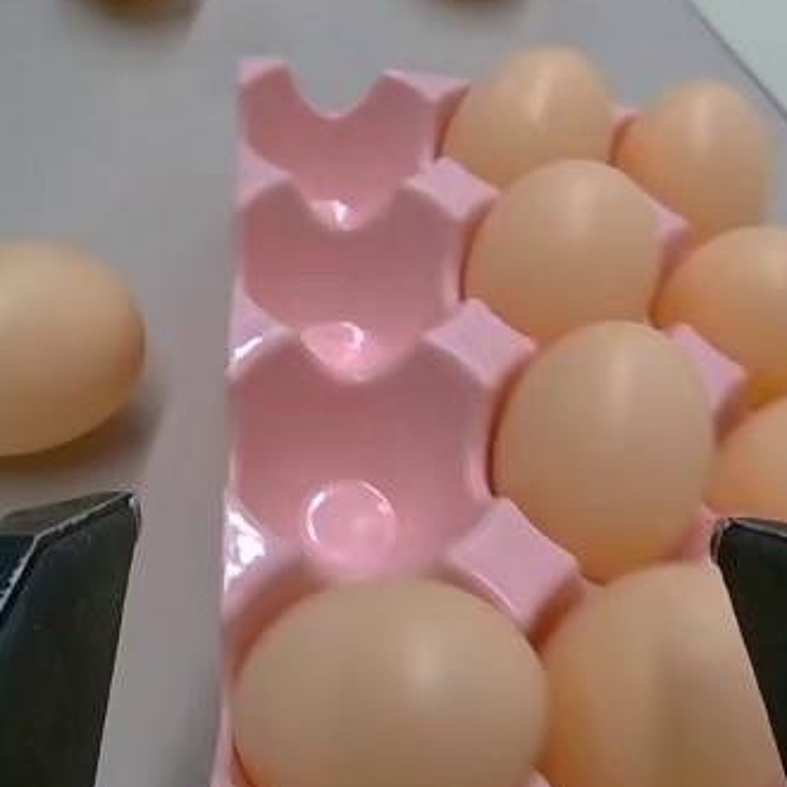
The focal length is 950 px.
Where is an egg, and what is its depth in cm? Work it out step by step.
Pixel: (8, 349)
Edge pixels: (5, 244), (5, 454)
Span in pixels = 454 - 244 = 210 px
Actual span ≈ 3.9 cm
Distance from the camera = focal length · actual span / span in pixels = 950 · 3.9 / 210 = 17.6 cm
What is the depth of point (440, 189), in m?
0.212
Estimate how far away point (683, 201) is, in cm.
23.2
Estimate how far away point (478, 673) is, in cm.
13.3
